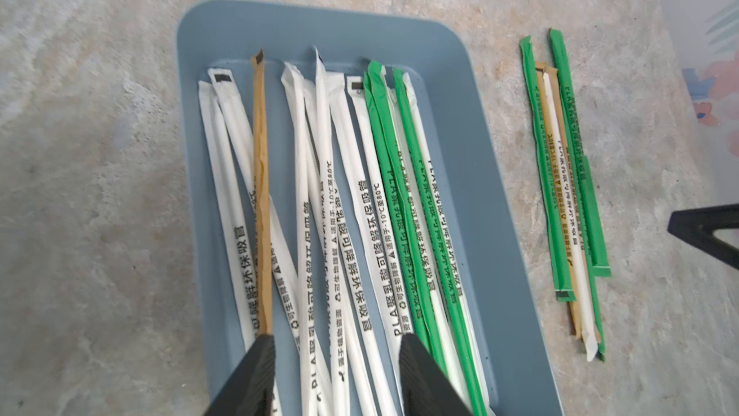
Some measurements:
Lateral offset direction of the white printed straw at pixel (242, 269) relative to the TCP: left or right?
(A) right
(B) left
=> B
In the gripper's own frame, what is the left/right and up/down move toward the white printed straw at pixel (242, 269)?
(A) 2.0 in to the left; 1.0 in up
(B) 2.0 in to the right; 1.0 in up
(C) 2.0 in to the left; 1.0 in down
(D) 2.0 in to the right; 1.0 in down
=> C
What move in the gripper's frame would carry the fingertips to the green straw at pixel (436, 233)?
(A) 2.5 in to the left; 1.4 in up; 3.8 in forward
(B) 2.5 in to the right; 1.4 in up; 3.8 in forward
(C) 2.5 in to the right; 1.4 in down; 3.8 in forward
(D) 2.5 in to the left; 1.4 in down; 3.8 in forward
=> C
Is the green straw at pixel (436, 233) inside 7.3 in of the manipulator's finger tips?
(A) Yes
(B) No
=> A
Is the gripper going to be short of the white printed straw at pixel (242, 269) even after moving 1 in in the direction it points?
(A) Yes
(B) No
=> A
